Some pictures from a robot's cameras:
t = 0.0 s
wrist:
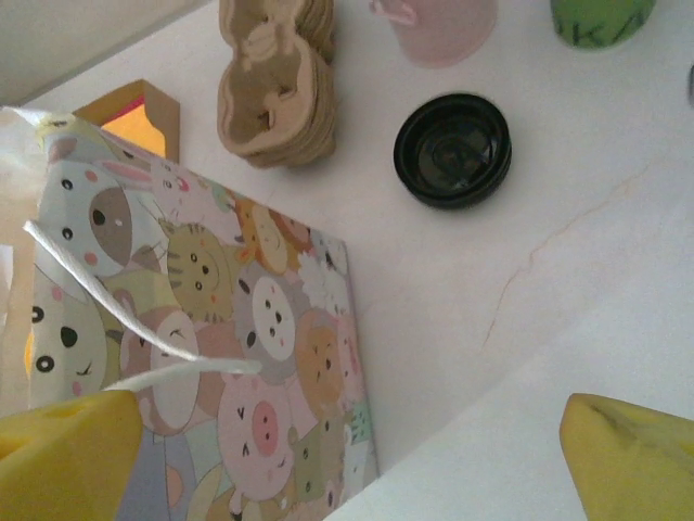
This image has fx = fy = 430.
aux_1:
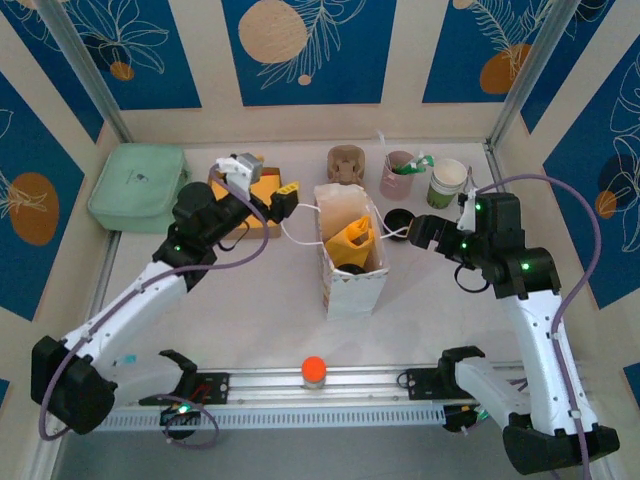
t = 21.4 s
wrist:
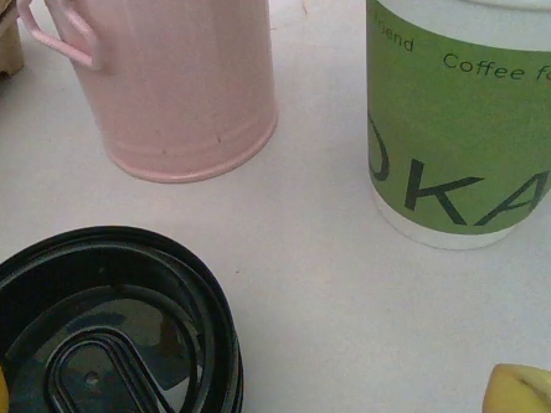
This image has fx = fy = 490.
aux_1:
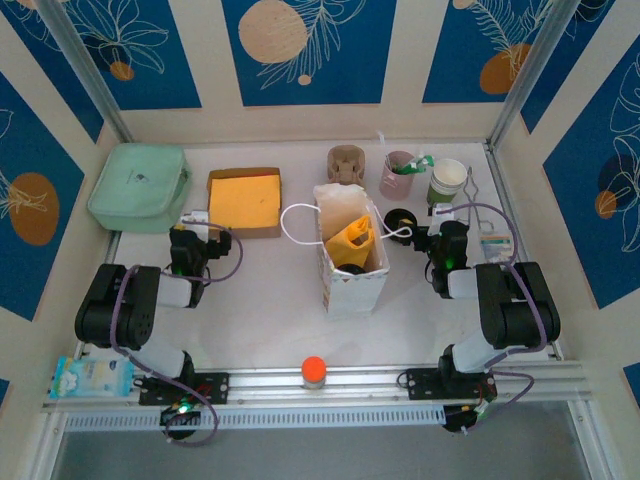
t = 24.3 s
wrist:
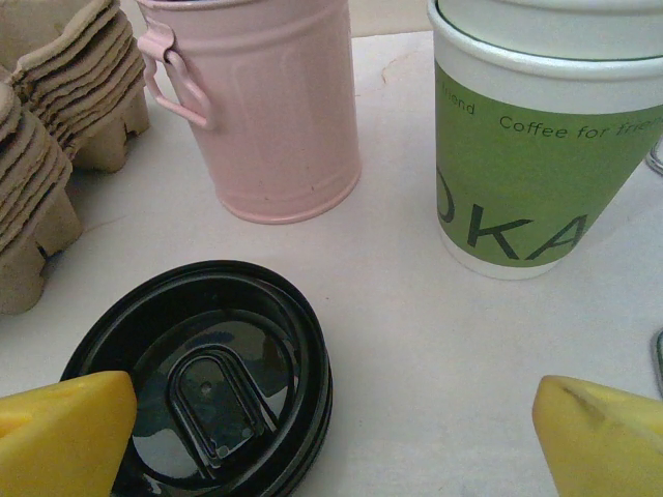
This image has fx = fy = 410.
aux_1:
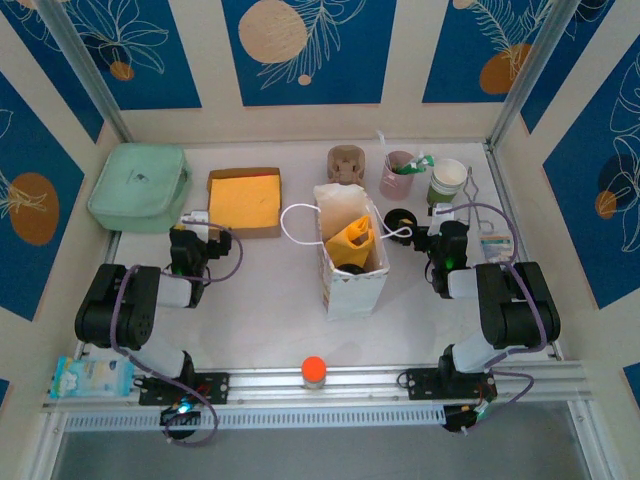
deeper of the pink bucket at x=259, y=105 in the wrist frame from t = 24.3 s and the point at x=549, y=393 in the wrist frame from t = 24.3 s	The pink bucket at x=259, y=105 in the wrist frame from t = 24.3 s
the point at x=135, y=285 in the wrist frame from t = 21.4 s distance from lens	6.3 inches
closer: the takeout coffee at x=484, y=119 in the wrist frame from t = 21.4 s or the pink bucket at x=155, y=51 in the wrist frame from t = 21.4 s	The takeout coffee
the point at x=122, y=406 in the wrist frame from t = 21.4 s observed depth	5.3 inches
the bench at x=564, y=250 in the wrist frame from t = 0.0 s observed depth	12.5 inches
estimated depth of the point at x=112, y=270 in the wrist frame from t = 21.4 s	6.2 inches
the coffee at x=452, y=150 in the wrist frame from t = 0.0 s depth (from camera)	13.7 inches
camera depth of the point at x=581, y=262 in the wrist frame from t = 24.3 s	7.5 inches
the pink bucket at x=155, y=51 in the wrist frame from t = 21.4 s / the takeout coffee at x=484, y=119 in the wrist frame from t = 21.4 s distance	4.3 inches
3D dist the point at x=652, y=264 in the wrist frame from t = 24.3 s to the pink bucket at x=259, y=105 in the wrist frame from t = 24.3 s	7.5 inches
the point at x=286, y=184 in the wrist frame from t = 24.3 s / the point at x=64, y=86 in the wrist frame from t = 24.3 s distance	5.2 inches
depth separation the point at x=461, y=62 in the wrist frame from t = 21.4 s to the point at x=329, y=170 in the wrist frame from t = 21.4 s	3.9 inches
